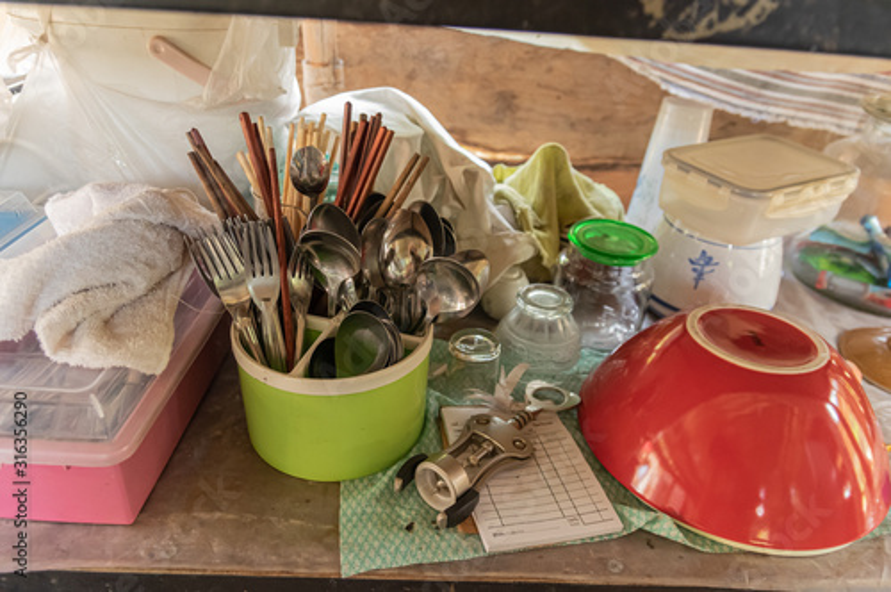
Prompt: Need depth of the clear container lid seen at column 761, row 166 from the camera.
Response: 87.4 cm.

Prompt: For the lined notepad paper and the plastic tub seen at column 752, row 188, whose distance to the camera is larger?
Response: The plastic tub.

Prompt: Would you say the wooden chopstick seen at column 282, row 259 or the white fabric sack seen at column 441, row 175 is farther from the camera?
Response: The white fabric sack.

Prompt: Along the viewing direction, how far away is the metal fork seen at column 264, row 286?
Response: 66.8 cm.

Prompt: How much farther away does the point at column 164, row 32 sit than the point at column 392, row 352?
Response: 12.1 cm.

